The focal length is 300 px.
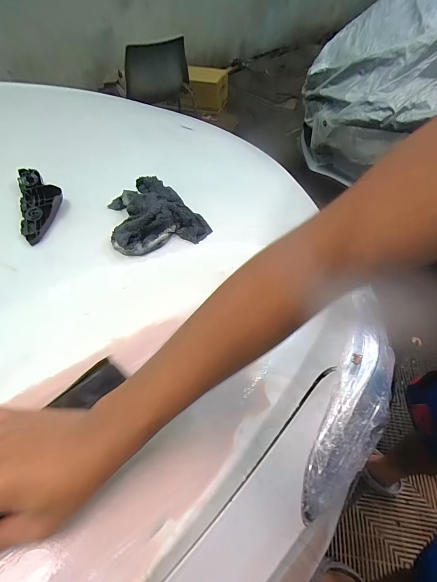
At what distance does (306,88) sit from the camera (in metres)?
1.66

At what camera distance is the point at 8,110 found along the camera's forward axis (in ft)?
2.74

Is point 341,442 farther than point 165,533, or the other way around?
point 341,442

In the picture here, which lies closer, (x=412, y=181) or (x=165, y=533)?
(x=412, y=181)

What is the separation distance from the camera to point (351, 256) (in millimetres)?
205

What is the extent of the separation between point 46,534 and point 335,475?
13.87 inches

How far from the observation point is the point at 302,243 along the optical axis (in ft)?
0.74

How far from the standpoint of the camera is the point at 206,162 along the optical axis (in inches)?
36.96

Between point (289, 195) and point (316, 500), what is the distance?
905 mm

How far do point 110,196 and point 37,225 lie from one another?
63.3 cm

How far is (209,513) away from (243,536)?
6.9cm

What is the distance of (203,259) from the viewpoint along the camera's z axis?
496mm

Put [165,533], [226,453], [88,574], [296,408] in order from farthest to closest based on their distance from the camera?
1. [296,408]
2. [226,453]
3. [165,533]
4. [88,574]

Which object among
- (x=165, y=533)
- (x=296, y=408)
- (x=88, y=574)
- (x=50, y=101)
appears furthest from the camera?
(x=50, y=101)

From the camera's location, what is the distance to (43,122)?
2.867ft

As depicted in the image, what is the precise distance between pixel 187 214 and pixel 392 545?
1.22 meters

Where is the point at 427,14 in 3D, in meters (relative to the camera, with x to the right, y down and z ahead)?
(0.907, -1.201, 1.286)

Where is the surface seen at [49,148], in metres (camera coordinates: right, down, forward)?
(-0.522, -0.442, 0.917)

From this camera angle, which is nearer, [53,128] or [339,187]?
[53,128]

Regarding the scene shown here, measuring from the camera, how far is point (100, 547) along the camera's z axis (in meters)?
0.25

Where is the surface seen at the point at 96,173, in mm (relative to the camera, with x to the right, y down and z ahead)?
(-407, -390, 986)

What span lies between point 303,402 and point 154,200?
390mm

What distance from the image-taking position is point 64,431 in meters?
0.24
